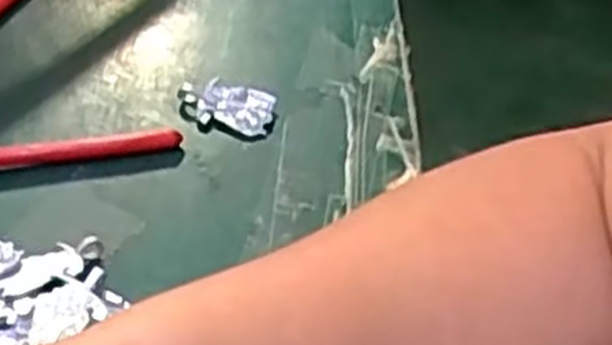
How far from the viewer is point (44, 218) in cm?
39.8

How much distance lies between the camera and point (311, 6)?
1.685 feet

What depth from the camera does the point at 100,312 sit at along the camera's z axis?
0.355 m

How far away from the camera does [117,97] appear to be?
0.451m

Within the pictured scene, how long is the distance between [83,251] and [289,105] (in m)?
0.125

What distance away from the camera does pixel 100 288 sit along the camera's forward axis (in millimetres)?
363

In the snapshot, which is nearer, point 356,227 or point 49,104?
point 356,227

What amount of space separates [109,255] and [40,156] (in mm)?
61

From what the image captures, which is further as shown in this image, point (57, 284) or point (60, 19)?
point (60, 19)

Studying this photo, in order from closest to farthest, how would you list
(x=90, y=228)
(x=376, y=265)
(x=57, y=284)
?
(x=376, y=265) → (x=57, y=284) → (x=90, y=228)

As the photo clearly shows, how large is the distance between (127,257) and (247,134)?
0.088m

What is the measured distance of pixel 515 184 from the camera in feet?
1.067

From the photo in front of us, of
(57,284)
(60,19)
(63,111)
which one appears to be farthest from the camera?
(60,19)

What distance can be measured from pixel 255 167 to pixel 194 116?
41 millimetres

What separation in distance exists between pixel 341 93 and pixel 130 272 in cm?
14.2

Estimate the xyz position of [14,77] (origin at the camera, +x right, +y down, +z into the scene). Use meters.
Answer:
(-0.136, -0.045, 0.457)

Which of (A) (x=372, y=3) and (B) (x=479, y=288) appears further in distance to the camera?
(A) (x=372, y=3)

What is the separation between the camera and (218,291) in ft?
0.895

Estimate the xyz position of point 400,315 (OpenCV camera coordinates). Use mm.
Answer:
(26, 40, 286)

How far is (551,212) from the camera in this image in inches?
12.52

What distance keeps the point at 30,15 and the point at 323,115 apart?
159 mm

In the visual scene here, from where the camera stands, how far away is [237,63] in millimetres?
475

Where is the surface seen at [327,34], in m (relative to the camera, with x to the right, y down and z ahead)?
(0.010, -0.068, 0.496)
